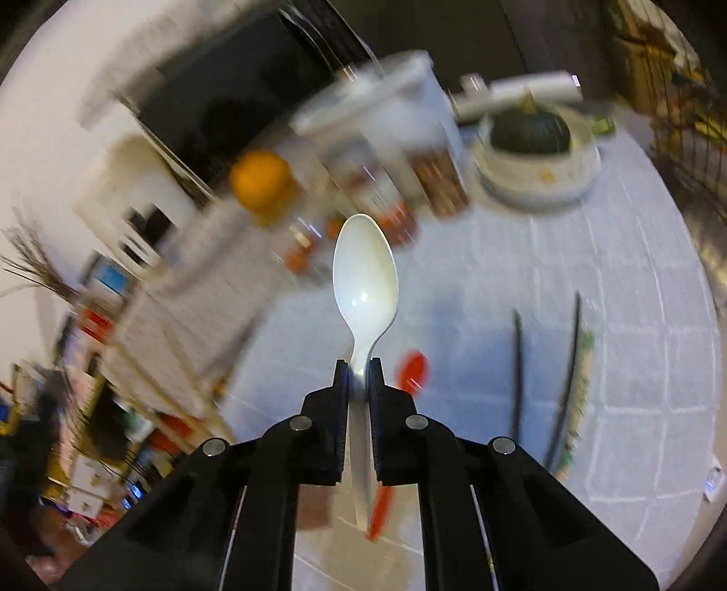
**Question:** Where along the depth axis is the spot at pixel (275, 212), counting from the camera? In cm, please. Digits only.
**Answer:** 32.8

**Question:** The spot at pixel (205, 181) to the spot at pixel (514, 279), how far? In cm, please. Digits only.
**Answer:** 51.1

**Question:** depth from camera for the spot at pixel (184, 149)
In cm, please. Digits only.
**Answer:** 37.4

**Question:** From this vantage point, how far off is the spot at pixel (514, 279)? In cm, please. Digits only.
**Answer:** 24.7

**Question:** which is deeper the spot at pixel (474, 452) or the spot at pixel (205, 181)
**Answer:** spot at pixel (205, 181)

